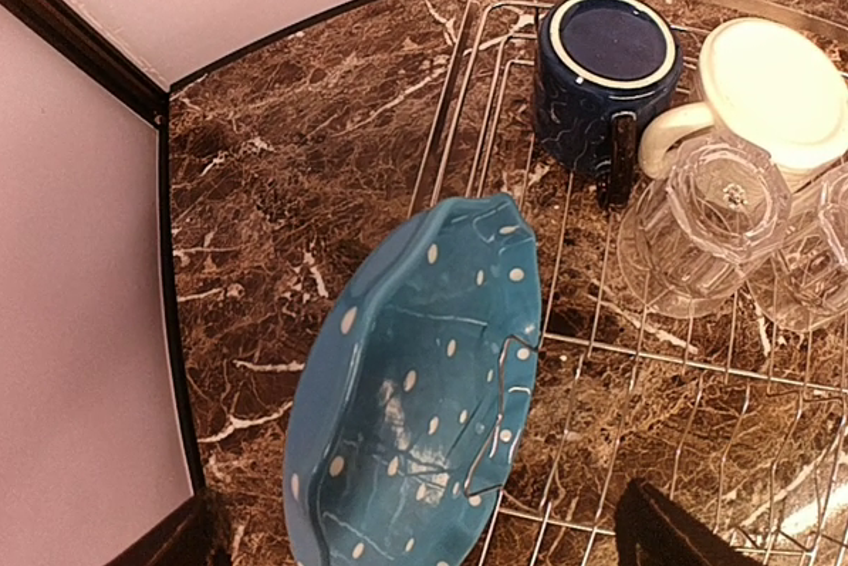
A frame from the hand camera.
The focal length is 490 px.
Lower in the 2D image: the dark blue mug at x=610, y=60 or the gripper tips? the gripper tips
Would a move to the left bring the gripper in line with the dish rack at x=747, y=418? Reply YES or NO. NO
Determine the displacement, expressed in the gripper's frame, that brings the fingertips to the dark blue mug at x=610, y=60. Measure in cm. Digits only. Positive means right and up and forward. [+9.9, +8.9, +18.6]
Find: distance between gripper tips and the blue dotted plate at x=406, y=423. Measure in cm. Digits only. 9.6
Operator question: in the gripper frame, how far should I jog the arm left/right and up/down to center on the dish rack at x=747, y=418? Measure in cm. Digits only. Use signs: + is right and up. [+21.7, -11.3]
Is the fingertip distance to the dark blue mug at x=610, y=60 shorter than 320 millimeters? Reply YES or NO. YES
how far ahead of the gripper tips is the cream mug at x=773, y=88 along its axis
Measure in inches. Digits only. 6.2
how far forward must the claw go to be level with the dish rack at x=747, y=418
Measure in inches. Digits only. 5.1
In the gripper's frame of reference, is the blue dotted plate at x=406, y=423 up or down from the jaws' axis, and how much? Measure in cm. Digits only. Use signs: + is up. -5.0
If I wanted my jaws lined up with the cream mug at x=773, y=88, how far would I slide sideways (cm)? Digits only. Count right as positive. +18.9
